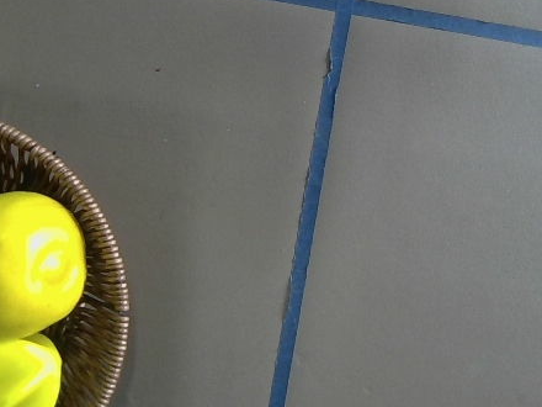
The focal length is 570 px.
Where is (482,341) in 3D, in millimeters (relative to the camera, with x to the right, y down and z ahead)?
(139, 90, 377)

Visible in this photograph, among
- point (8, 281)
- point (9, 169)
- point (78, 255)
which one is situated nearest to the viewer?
point (8, 281)

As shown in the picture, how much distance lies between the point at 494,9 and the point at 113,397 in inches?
13.71

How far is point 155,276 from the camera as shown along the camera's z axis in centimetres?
36.9

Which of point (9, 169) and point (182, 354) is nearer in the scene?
point (9, 169)

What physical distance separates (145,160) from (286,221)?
0.10 m

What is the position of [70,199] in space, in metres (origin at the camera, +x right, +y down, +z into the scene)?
(-0.113, -0.003, 0.325)

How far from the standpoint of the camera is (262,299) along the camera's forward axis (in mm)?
372

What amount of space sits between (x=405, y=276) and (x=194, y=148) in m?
0.16

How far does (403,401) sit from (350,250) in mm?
106

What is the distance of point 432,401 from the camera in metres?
0.38

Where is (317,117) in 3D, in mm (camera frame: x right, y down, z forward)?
(29, -55, 359)

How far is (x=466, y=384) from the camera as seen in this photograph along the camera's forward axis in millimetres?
380

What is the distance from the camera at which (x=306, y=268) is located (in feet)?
1.22

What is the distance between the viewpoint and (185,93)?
1.171ft

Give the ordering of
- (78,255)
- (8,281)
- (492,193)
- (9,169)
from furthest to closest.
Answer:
1. (492,193)
2. (9,169)
3. (78,255)
4. (8,281)

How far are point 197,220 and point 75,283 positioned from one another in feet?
0.27

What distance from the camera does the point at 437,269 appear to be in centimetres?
37.2

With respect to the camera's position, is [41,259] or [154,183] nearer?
[41,259]

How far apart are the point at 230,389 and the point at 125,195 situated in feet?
0.47

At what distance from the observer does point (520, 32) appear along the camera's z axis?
1.162 ft

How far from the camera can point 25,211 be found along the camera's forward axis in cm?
30.0

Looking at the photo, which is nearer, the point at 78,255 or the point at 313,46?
the point at 78,255
